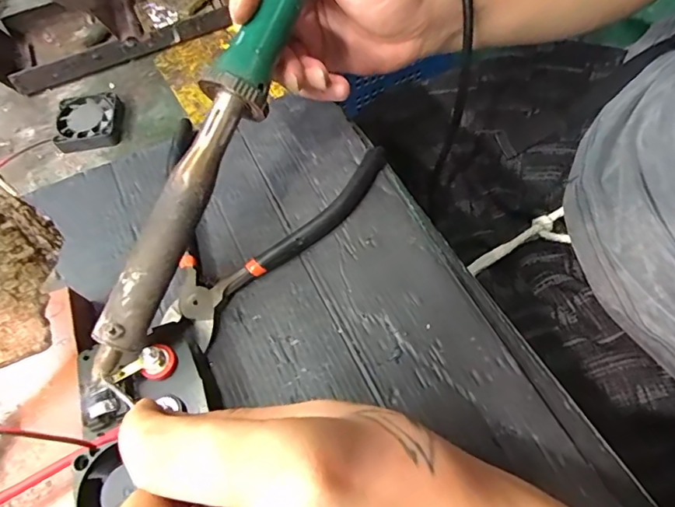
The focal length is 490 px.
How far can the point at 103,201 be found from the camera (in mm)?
299

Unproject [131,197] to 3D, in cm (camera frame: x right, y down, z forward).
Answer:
(-12.6, -3.4, 29.9)

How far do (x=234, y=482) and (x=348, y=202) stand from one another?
17.3 cm

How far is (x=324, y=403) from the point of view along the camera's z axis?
0.609 ft

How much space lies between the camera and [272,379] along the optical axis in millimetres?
241

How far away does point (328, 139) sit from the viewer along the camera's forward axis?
0.307 meters

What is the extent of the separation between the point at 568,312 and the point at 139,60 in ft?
1.239

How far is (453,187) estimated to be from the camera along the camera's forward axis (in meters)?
0.445

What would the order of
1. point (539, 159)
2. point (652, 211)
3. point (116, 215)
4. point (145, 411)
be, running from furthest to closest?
1. point (539, 159)
2. point (652, 211)
3. point (116, 215)
4. point (145, 411)

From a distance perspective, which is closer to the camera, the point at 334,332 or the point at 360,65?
the point at 334,332

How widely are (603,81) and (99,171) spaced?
0.421 metres

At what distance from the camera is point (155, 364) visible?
0.221 meters

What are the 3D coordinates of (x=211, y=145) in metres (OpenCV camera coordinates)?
(-0.057, -0.048, 0.218)

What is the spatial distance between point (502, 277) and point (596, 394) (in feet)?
0.405

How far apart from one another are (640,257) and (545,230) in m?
0.073

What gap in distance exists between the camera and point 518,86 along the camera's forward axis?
445 millimetres

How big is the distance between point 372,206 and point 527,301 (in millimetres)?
207

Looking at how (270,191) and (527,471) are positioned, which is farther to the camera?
(270,191)

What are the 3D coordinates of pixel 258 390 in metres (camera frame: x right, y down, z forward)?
(-0.039, 0.067, 0.238)

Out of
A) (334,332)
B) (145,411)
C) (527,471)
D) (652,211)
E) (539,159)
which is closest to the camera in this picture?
(145,411)

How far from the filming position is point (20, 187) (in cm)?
31.8

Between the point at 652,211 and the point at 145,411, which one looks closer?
the point at 145,411

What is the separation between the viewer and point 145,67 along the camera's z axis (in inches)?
14.18
